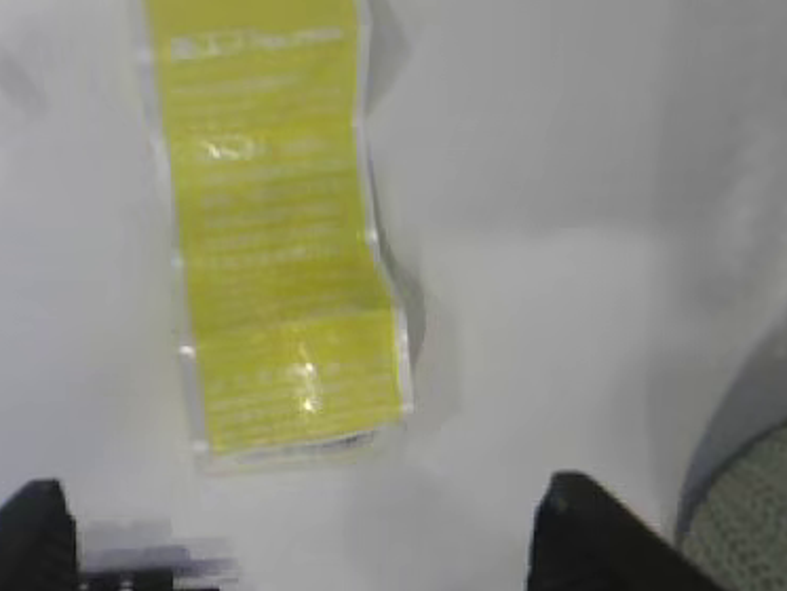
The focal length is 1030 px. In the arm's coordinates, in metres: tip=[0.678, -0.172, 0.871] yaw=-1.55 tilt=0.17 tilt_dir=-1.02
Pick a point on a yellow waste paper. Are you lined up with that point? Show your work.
Yellow waste paper: at (264, 182)
Where the gripper would land: (245, 336)
Gap right in the image ≈ 0.006 m
Gap up in the image ≈ 0.021 m
Image right, in the arm's axes = (cos(yaw), sin(yaw)) = (cos(-1.55), sin(-1.55)) = (0.021, -1.000)
Image up, in the arm's axes = (-sin(yaw), cos(yaw)) = (1.000, 0.021)
Move = gap right × image right + gap up × image up = 0.006 × (0.021, -1.000) + 0.021 × (1.000, 0.021) = (0.021, -0.006) m
Target = tip + move = (0.678, -0.172) + (0.021, -0.006) = (0.699, -0.178) m
Length of the move = √(0.021² + (-0.006)²) = 0.022 m
Lined up (within 0.02 m)? 0.022 ≥ 0.02, so no
